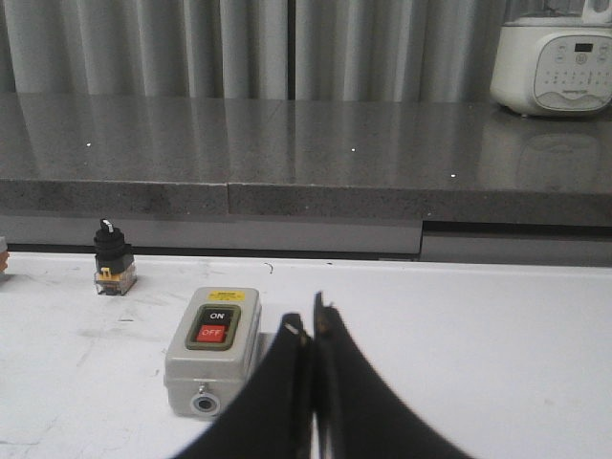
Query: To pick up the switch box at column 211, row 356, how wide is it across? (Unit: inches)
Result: I'd estimate 2.6 inches.
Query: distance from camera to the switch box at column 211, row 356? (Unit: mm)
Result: Approximately 323 millimetres.
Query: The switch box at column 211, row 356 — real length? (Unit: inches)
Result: It's about 4.1 inches long.
